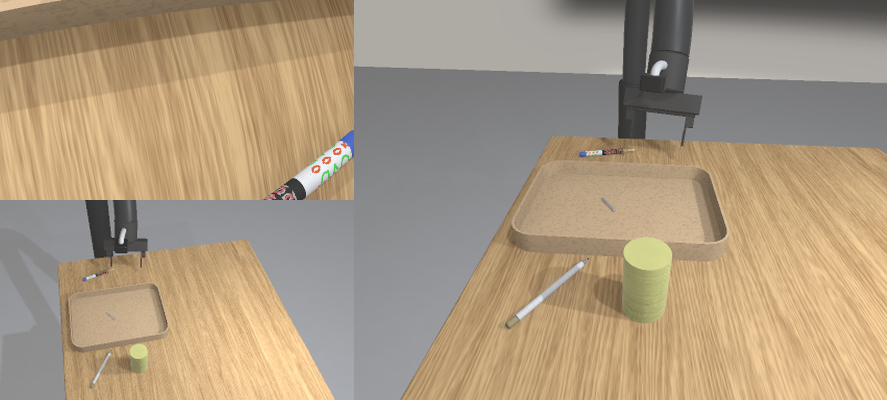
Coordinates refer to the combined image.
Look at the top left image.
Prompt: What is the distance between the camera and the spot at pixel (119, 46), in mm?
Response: approximately 135mm

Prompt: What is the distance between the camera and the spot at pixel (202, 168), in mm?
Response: approximately 137mm

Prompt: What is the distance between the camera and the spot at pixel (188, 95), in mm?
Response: approximately 140mm

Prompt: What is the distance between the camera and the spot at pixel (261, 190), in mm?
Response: approximately 144mm

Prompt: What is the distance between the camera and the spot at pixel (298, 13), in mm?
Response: approximately 162mm

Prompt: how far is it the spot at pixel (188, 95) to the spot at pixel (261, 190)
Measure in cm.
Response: approximately 5.0cm

